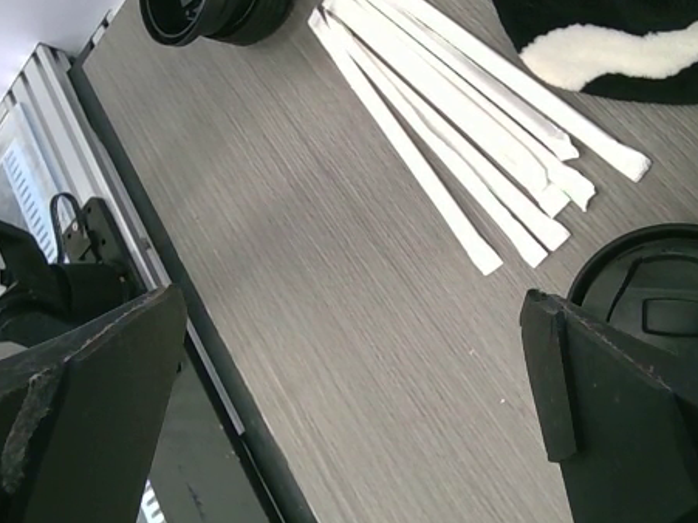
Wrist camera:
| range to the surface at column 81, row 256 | 0.594 m |
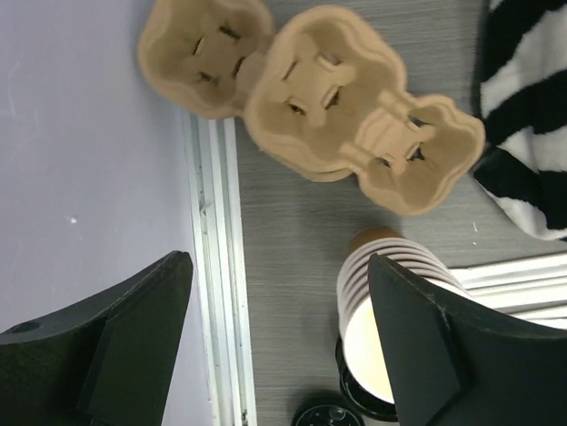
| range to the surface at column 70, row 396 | 0.065 m |
